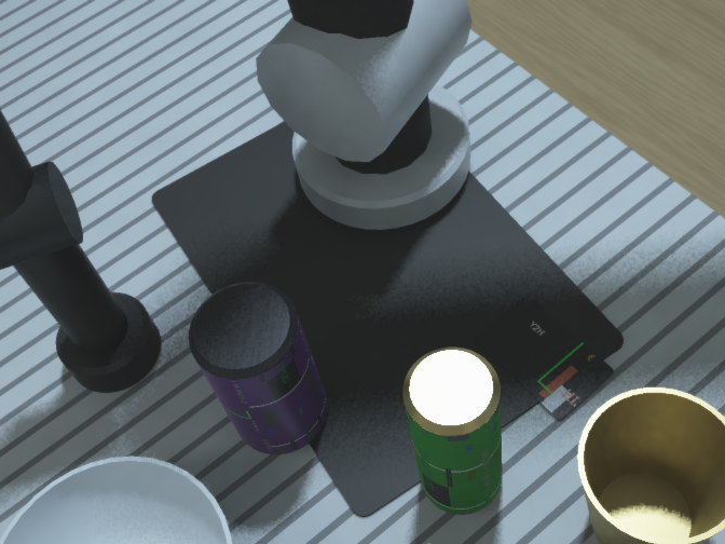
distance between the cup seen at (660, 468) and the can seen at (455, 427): 175 mm.
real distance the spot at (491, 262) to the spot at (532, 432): 137 mm.
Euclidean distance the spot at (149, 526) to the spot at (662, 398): 335 mm.
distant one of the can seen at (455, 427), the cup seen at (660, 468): The cup.
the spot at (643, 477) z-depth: 612 mm.
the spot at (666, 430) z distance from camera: 572 mm.
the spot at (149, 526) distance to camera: 632 mm.
